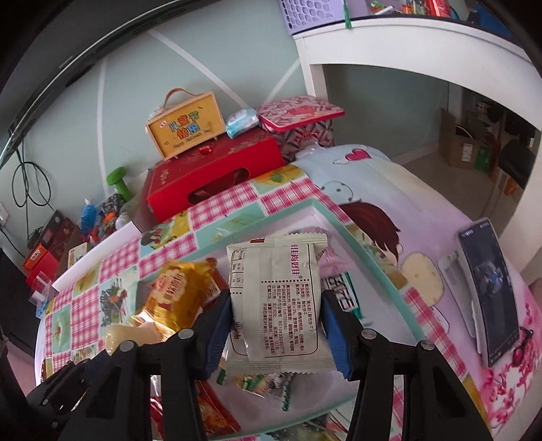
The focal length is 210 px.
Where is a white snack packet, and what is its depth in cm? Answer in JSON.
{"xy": [275, 334], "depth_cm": 10.0}
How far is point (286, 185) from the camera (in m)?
0.347
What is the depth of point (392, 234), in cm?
23.5
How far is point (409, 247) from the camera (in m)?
0.217
